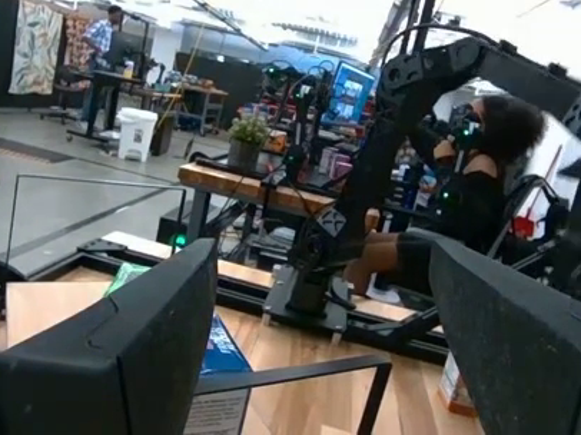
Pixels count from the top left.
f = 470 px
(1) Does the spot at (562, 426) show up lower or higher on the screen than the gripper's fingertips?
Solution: lower
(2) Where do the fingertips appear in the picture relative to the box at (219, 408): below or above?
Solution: above
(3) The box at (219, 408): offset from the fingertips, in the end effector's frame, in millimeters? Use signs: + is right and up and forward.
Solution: -49, -153, 103
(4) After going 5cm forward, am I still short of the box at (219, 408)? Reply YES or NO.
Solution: YES
